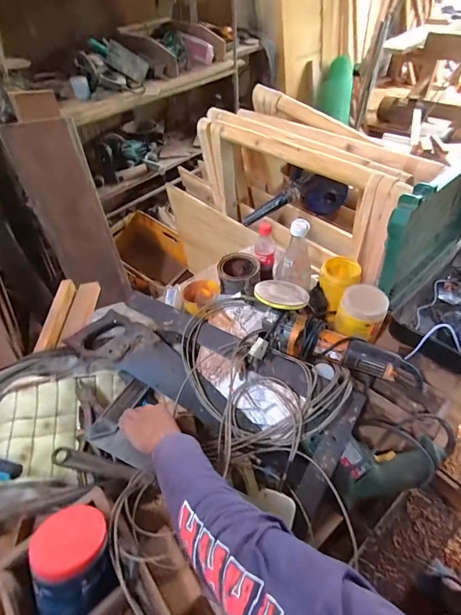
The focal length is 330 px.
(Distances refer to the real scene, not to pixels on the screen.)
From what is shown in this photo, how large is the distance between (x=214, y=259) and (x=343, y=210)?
53.1 cm

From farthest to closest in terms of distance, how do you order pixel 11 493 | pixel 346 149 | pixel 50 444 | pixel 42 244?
pixel 42 244 > pixel 346 149 > pixel 50 444 > pixel 11 493

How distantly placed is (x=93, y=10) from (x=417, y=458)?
2.138 metres

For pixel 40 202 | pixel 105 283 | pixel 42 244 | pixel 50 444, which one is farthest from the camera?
pixel 42 244

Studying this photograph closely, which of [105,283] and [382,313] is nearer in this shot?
[382,313]

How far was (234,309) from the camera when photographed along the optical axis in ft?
2.365

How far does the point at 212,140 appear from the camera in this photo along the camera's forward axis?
1.036 m

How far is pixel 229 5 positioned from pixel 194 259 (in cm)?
161.4

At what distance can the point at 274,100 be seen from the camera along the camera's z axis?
39.59 inches

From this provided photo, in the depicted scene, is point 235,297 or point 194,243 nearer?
point 235,297

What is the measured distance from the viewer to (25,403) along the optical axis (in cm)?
64.8

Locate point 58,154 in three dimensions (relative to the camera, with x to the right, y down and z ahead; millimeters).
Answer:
(-650, -577, 1231)

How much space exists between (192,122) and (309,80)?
2.890ft

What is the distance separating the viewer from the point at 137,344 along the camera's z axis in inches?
28.15

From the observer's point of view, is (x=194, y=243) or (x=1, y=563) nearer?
(x=1, y=563)

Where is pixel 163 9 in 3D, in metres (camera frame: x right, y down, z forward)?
(-0.399, -1.770, 1.941)

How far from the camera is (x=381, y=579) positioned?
0.807 m

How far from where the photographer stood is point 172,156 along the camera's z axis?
1.926 metres

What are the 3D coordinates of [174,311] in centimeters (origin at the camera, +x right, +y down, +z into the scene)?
(-13.3, 0.9, 77.5)

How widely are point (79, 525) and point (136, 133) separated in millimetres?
2223

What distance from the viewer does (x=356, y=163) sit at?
73.4 cm

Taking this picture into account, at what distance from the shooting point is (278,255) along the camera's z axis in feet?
3.350

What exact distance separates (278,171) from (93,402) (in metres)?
0.991
